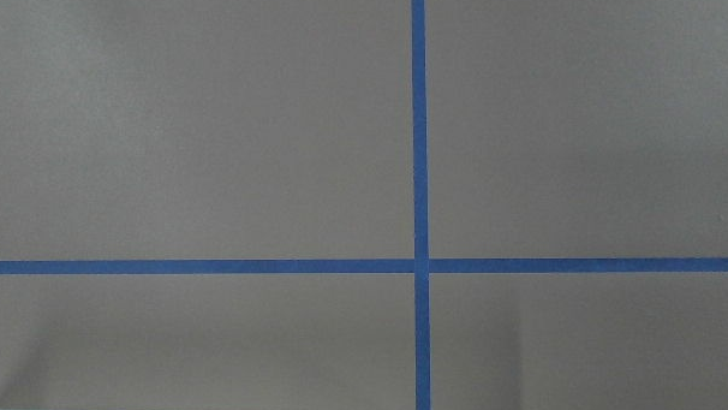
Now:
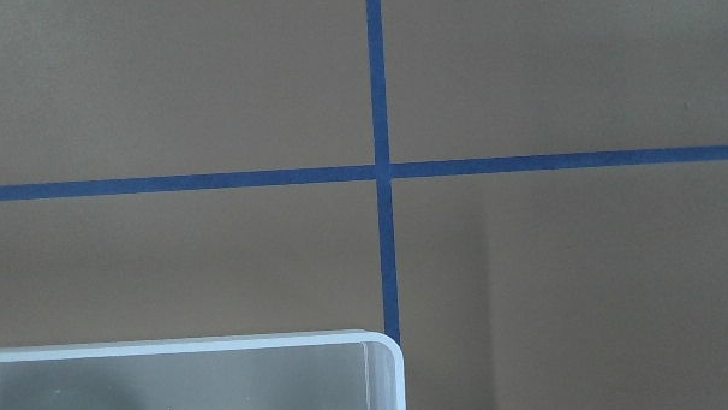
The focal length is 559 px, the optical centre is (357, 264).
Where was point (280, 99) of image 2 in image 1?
[329, 194]
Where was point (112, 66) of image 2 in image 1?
[179, 158]
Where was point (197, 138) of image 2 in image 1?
[250, 226]
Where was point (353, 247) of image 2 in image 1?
[389, 336]
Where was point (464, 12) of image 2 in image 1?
[504, 122]
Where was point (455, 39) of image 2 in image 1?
[495, 146]
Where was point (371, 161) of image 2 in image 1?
[411, 256]
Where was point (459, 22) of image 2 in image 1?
[499, 131]
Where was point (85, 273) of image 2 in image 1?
[137, 346]
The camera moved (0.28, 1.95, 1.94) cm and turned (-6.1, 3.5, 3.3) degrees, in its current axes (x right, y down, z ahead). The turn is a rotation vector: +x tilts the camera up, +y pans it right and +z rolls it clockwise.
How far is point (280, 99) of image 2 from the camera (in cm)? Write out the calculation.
In image 1: (329, 194)
Lens distortion: small
With the camera's turn undone = (329, 194) rotated by (6.1, -3.5, -3.3) degrees = (288, 135)
Disparity in y = 135 − 99 = 36 px
Pixels from centre = 135 − 264 = -129 px
Depth = (focal length × move down − pixels from centre × move ahead) ÷ disparity = (559 × 1.95 − (-129) × 1.94) ÷ 36 = (1090.05 − (-250.26)) ÷ 36 = 1340.31 ÷ 36 = 37.2 cm
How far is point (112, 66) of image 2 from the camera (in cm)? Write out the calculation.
In image 1: (179, 158)
Lens distortion: small
With the camera's turn undone = (179, 158) rotated by (6.1, -3.5, -3.3) degrees = (127, 104)
Disparity in y = 104 − 66 = 38 px
Pixels from centre = 104 − 264 = -160 px
Depth = (focal length × move down − pixels from centre × move ahead) ÷ disparity = (559 × 1.95 − (-160) × 1.94) ÷ 38 = (1090.05 − (-310.4)) ÷ 38 = 1400.45 ÷ 38 = 36.9 cm
